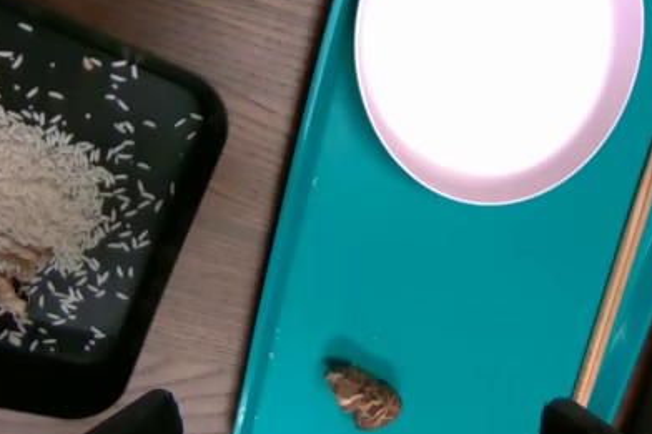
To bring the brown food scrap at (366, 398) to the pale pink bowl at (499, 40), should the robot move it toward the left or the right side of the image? right
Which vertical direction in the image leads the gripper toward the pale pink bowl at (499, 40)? up
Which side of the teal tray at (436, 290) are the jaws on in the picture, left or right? left
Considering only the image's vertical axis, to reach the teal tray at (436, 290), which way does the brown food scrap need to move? up
